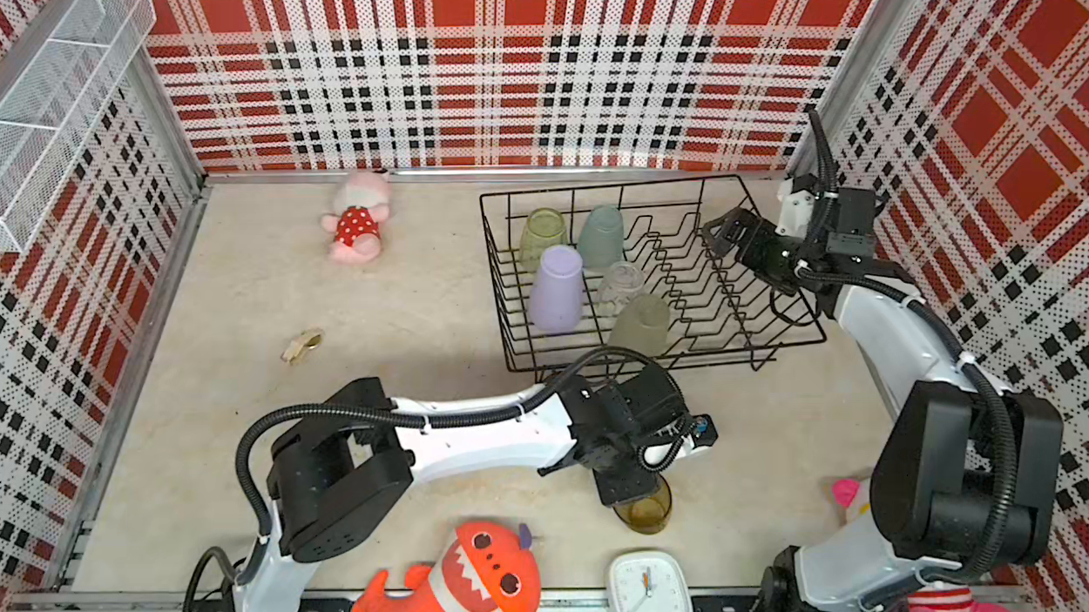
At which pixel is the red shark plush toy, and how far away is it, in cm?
(490, 573), 71.1 cm
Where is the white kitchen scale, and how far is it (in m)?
(652, 590), 0.753 m
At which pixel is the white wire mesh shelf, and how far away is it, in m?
(34, 138), 0.755 m
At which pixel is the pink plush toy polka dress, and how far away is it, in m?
(360, 200), 1.107 m
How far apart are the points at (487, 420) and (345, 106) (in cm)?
80.3
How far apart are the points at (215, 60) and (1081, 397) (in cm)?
126.1
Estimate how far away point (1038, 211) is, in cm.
74.7
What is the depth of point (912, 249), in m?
0.963
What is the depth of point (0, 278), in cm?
77.2
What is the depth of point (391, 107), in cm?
118.0
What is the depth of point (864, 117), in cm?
108.5
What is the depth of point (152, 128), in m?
1.129
